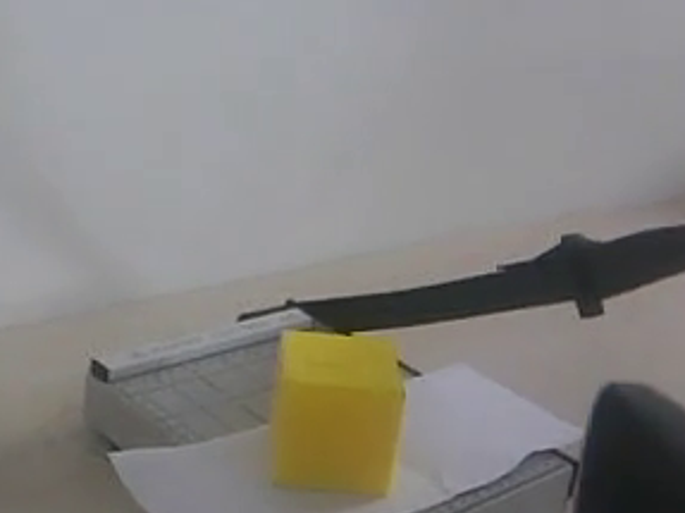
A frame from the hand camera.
How wide must the gripper open to fit around the yellow cube located at (x=335, y=418) (cm)? Round it. Number only. Answer: 6
distance camera the yellow cube located at (x=335, y=418)
(Unit: cm) Round it. Number only. Answer: 58
At what distance from the camera does the paper located at (x=468, y=430) appear (cm)? Round it. Number only. Answer: 66
